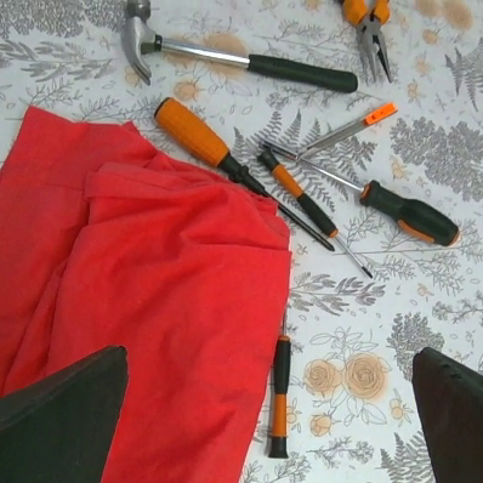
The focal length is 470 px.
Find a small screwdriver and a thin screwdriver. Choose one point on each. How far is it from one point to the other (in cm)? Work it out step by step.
Small screwdriver: pixel (267, 158), depth ≈ 40.4 cm
Thin screwdriver: pixel (278, 436), depth ≈ 35.8 cm
Gap across the image ≈ 22.5 cm
Depth gap = 40.4 - 35.8 = 4.6 cm
Distance = √(gap across the image² + depth gap²) = √(22.5² + 4.6²) = 23.0 cm
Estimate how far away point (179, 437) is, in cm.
32.4
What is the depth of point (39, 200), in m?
0.33
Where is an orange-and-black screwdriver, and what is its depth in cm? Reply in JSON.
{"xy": [175, 118], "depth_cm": 37.0}
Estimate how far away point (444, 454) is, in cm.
12.3
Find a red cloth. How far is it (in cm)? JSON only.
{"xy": [102, 242], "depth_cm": 31.6}
